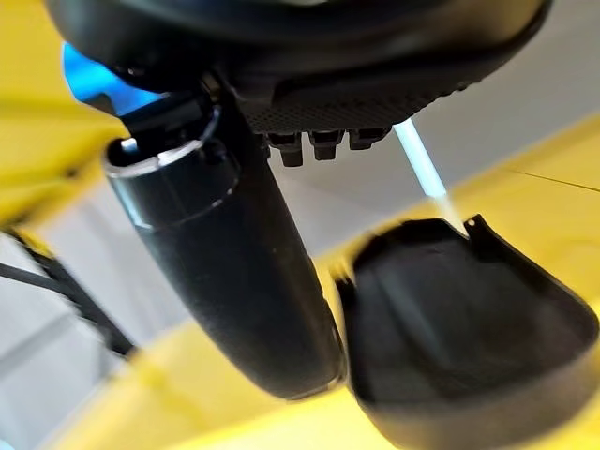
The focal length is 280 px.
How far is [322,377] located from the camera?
0.312 ft

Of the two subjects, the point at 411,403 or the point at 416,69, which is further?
the point at 411,403

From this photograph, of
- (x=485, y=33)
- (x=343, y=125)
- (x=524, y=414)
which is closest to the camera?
(x=485, y=33)

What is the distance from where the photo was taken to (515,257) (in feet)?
0.684

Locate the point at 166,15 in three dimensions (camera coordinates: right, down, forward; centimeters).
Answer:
(-2.0, -3.3, 4.3)

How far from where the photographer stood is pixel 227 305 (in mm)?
70

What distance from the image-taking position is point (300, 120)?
70 millimetres

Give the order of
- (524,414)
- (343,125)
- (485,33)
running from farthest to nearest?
(524,414)
(343,125)
(485,33)

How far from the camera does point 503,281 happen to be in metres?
0.198

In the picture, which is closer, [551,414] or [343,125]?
[343,125]

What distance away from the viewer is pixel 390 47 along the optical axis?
46 mm

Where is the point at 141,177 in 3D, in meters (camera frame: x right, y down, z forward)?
(-0.031, -0.011, 0.055)

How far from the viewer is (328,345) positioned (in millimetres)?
95

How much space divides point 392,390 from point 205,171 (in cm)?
17.5

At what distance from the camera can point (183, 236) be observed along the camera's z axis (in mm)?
61

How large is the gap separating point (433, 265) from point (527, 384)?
4.89 inches

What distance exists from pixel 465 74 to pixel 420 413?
0.164m

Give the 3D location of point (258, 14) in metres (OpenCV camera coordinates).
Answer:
(-0.006, -0.034, 0.043)

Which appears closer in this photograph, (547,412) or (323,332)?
(323,332)

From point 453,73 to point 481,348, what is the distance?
0.557ft

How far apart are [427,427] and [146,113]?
18.3 centimetres

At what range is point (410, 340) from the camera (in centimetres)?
19.9

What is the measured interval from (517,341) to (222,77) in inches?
7.82
